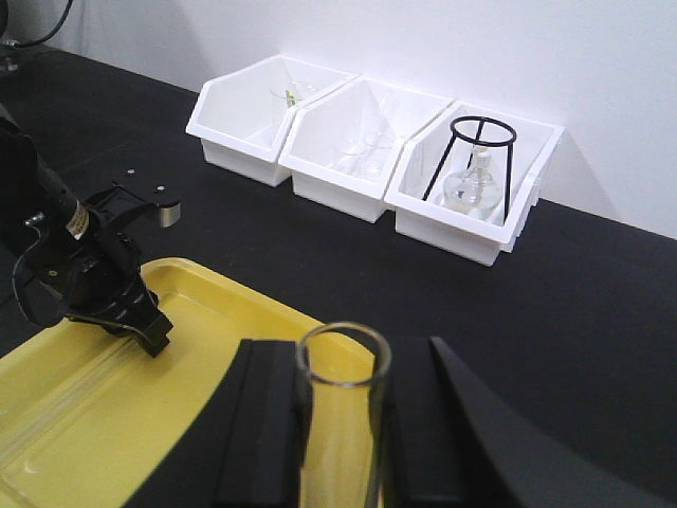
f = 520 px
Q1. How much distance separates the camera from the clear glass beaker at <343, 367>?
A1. approx. 11.6 cm

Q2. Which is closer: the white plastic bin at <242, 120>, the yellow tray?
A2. the yellow tray

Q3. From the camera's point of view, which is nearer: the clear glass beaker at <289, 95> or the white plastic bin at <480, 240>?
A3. the white plastic bin

